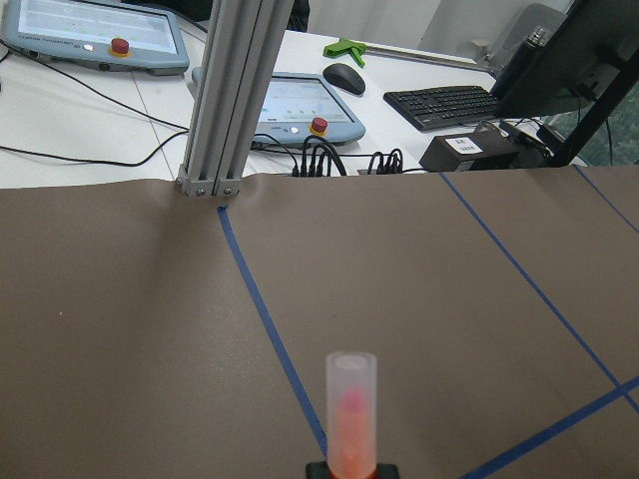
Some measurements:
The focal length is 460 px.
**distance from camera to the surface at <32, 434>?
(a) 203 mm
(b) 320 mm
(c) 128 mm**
(b)

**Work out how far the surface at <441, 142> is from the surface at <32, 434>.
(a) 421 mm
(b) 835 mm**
(b)

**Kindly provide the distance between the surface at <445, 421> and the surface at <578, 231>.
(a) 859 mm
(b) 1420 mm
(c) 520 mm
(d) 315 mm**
(c)

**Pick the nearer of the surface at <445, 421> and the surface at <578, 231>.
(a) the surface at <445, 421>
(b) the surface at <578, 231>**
(a)

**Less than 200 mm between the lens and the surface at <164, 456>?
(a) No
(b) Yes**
(a)

